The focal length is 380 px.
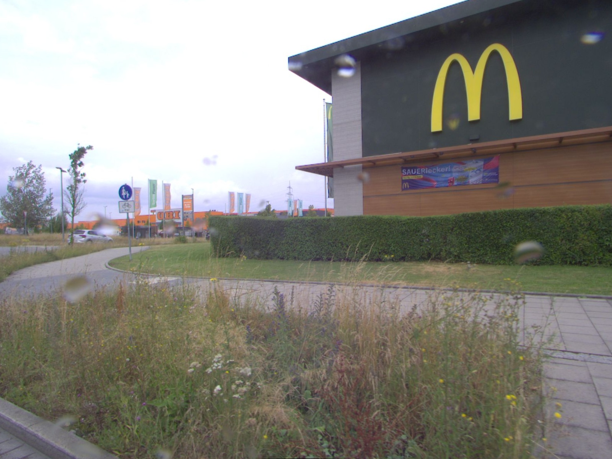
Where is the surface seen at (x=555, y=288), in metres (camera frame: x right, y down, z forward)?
(4.34, 0.99, 6.57)

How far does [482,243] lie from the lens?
9.96 meters

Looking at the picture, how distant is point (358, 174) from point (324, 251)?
6.92 metres

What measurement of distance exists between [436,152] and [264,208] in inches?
1542

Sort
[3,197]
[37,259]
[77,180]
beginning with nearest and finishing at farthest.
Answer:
[37,259] < [77,180] < [3,197]

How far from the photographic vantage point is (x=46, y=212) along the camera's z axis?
5478cm

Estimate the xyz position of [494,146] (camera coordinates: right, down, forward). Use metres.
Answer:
(7.24, -3.06, 14.57)

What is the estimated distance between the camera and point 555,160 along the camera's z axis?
14160mm

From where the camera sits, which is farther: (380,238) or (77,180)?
(77,180)

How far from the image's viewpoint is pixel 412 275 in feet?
28.1

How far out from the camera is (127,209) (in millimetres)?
14451

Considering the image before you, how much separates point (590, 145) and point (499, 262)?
7410mm

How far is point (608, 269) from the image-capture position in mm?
8462

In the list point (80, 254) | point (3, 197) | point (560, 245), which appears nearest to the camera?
point (560, 245)

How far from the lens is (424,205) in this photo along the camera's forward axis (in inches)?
657

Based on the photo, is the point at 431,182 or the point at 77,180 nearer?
the point at 431,182

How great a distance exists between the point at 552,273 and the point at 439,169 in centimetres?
874

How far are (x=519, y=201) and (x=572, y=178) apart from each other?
6.03 ft

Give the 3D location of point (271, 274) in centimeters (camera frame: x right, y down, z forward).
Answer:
(-92, 115, 1007)

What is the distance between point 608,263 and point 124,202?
1517 centimetres

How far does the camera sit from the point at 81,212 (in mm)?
22170

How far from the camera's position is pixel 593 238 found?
8.69 meters

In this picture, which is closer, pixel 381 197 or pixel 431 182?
pixel 431 182
